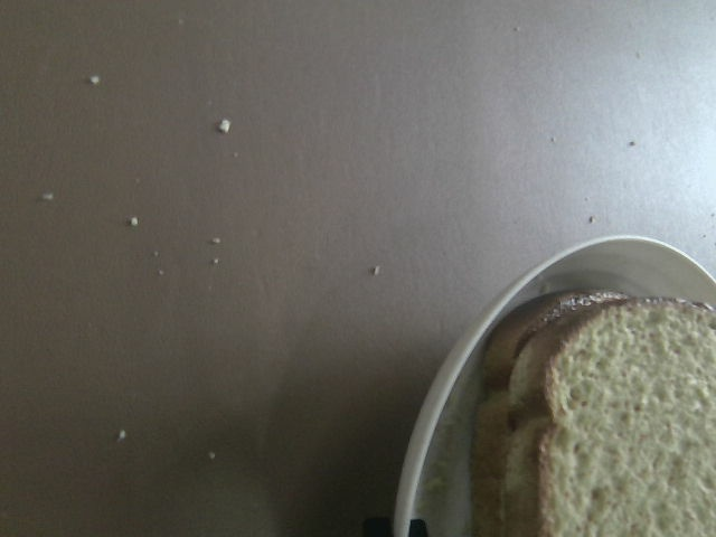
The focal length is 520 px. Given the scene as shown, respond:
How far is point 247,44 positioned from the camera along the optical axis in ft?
0.603

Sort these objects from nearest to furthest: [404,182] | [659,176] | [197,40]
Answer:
1. [197,40]
2. [404,182]
3. [659,176]

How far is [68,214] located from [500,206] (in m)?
0.167

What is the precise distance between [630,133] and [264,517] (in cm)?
25.9

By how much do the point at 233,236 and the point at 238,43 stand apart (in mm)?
69

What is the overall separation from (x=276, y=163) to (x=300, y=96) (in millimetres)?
28

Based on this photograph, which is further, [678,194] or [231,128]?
[678,194]

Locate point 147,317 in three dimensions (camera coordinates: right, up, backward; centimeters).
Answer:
(-6.4, -1.4, -15.8)

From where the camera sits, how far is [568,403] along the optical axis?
0.144m

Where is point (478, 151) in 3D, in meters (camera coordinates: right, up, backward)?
(0.052, 0.052, -0.227)

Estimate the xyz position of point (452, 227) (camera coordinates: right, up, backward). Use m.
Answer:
(0.039, 0.018, -0.215)

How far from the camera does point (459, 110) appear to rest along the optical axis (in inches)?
8.87

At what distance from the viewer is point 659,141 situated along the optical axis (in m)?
0.291

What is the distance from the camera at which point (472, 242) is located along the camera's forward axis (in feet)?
0.719

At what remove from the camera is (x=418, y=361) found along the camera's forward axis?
0.654 ft

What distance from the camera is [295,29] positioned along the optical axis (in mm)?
194

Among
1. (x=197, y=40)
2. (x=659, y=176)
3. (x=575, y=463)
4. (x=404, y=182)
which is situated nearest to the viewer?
(x=575, y=463)

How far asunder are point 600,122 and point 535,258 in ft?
0.299

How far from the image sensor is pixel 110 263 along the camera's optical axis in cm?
15.5

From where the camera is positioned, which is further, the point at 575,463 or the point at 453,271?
the point at 453,271

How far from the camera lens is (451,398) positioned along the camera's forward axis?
0.163m

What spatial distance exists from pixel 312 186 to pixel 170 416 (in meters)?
0.091

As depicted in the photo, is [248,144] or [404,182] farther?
[404,182]
